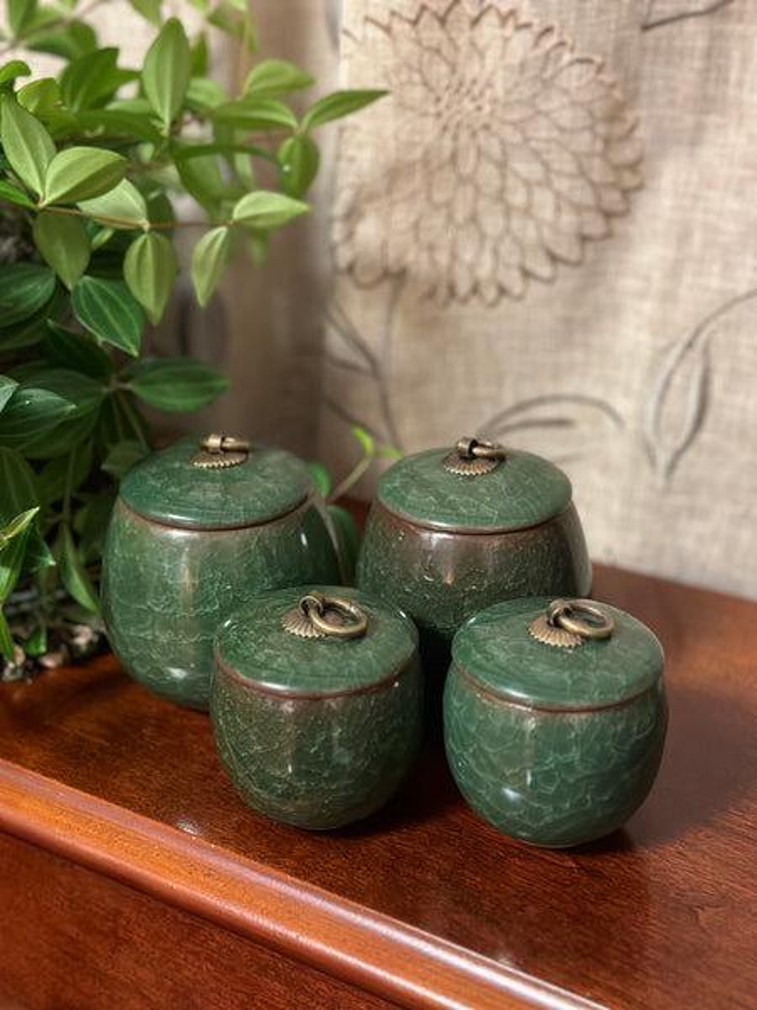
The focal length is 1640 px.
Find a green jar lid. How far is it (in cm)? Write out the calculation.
Location: (557, 665)
Edges: (453, 647), (661, 665)
Size in the image = √((661 - 453)² + (665 - 647)²) = 209 px
True size ≈ 7.6 cm
Depth = focal length · true size / size in the image = 1640 · 7.6 / 209 = 59.6 cm
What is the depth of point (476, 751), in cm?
60.1
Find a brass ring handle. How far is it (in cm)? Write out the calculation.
Location: (318, 621)
Edges: (283, 615), (367, 620)
Size in the image = √((367 - 283)² + (620 - 615)²) = 84 px
True size ≈ 3.2 cm
Depth = focal length · true size / size in the image = 1640 · 3.2 / 84 = 62.5 cm
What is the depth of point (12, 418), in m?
0.68
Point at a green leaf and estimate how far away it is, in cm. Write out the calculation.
Location: (167, 71)
Edges: (164, 127), (172, 17)
Size in the image = √((172 - 164)² + (127 - 17)²) = 110 px
True size ≈ 4.8 cm
Depth = focal length · true size / size in the image = 1640 · 4.8 / 110 = 71.6 cm
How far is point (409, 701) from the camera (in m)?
0.61
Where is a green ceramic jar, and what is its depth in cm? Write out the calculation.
Location: (204, 554)
Edges: (123, 665), (278, 450)
Size in the image = √((278 - 123)² + (665 - 450)²) = 265 px
True size ≈ 10.8 cm
Depth = focal length · true size / size in the image = 1640 · 10.8 / 265 = 66.8 cm
